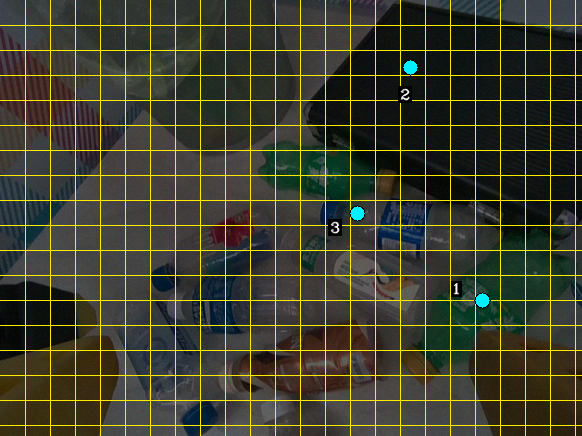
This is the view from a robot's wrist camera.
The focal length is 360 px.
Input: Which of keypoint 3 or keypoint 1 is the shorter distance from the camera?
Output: keypoint 1
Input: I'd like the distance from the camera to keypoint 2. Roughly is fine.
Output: approximately 40 cm
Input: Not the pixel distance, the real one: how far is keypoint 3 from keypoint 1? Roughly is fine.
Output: approximately 14 cm
